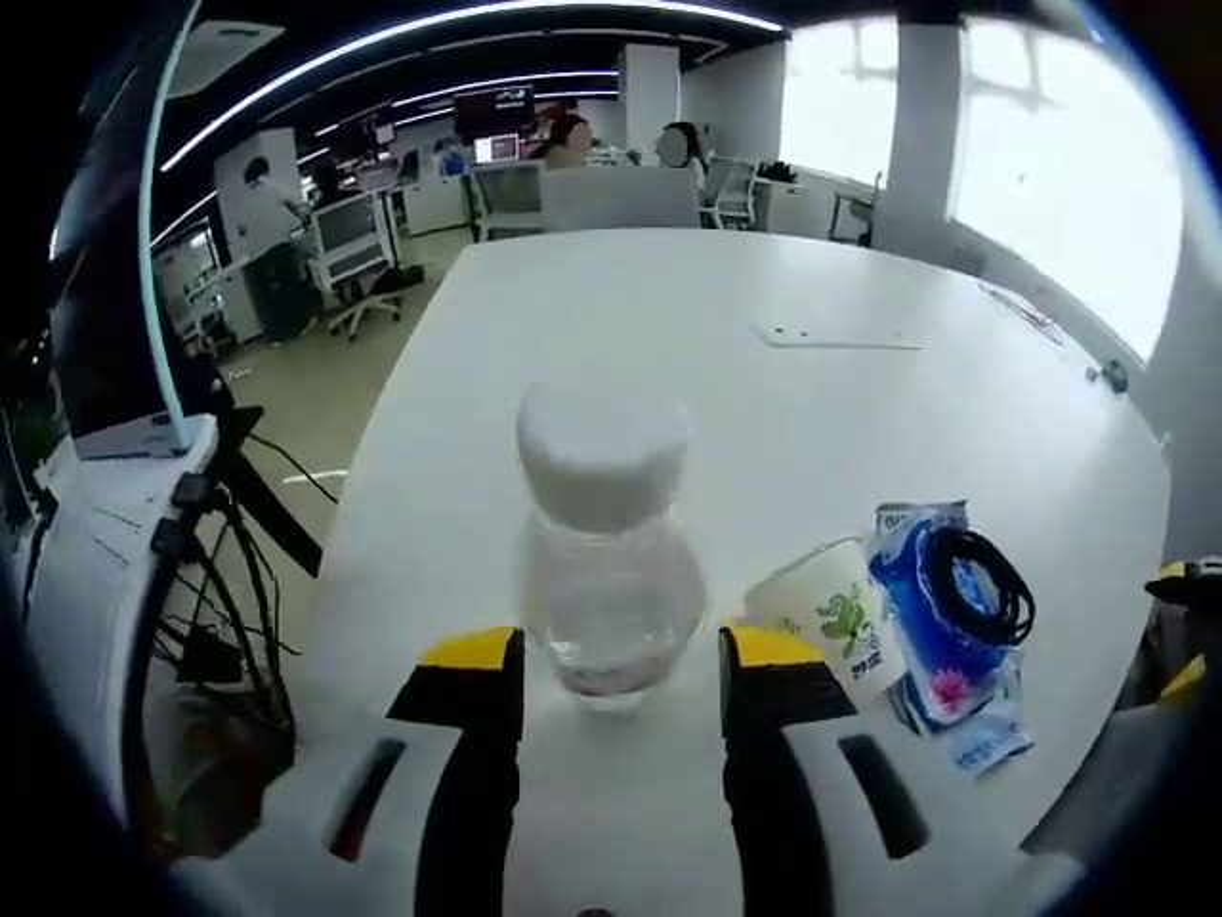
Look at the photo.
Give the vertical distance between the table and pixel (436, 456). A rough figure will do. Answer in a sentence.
Its height is 0 cm.
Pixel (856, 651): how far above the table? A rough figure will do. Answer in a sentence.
Its height is 6 cm.
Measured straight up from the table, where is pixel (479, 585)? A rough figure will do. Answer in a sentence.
It's 0 cm up.
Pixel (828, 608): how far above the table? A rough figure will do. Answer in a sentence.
Its height is 6 cm.
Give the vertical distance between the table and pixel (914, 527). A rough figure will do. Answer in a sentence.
Its height is 4 cm.
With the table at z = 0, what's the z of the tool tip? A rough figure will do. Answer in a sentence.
The drop is 10 cm.
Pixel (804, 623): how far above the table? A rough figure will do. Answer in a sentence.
Its height is 5 cm.
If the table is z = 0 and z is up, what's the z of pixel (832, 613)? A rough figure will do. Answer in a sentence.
It's 6 cm up.
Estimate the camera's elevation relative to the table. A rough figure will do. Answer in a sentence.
It's 22 cm up.
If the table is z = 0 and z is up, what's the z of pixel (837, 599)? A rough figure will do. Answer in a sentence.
Its height is 6 cm.
